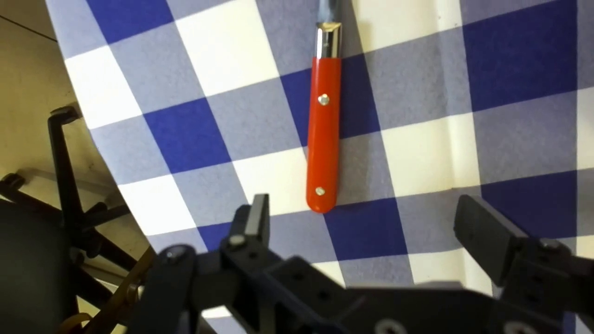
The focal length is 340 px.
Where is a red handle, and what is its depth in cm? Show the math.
Location: (325, 100)
Edge pixels: (308, 134), (338, 135)
Span in the image = √((338 - 308)² + (135 - 134)²) = 30 px
Physical span ≈ 1.6 cm
Depth = focal length × physical span / span in the image = 340 × 1.6 / 30 = 18.1 cm
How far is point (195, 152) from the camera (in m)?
0.21
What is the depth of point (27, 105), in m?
1.12
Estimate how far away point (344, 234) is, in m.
0.22
